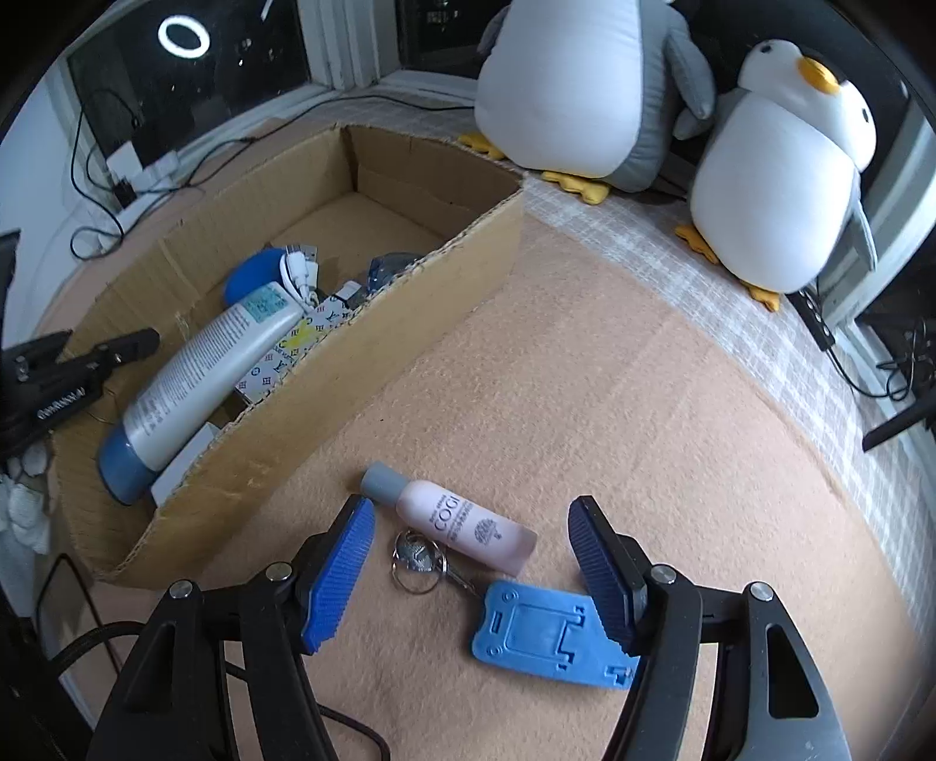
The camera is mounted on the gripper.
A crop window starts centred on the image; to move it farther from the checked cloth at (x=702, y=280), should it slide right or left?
left

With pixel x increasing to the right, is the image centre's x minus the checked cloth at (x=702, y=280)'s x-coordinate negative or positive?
negative

